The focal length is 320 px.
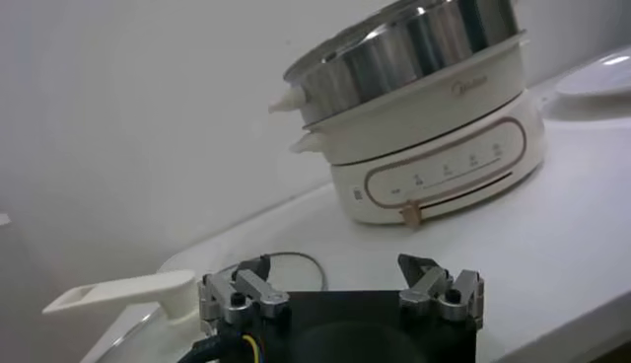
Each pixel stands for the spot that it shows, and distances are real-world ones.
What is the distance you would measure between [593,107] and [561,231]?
13.72 inches

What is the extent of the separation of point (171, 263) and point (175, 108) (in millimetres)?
337

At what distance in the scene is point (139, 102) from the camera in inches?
27.17

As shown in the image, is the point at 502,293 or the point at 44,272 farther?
the point at 44,272

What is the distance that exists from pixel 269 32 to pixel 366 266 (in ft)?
1.905

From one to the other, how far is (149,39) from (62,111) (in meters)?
0.236

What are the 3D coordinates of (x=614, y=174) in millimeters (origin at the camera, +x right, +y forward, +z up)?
(275, 297, 10)

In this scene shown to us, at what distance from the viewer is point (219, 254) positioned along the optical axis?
1.974 ft

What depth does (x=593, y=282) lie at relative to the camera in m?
0.199

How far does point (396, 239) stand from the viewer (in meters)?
0.358

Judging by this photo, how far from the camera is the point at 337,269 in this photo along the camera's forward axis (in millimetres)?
350

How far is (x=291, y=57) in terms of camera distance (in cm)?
72.4

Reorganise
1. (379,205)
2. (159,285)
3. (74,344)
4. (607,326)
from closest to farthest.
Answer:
(607,326) < (159,285) < (379,205) < (74,344)

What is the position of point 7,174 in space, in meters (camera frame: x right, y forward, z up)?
(-0.656, 0.677, 0.022)

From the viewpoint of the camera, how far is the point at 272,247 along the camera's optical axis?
508mm

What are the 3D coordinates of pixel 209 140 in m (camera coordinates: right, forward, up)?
(-0.246, 0.730, 0.099)

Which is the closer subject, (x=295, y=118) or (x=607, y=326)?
(x=607, y=326)

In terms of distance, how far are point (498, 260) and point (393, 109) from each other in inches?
6.50

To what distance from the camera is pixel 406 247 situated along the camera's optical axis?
0.334 meters

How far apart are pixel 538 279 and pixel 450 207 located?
126 mm

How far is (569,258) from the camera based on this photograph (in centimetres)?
22.5

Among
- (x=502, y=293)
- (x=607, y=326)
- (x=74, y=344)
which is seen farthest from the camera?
(x=74, y=344)

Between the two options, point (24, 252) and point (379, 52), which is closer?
point (379, 52)
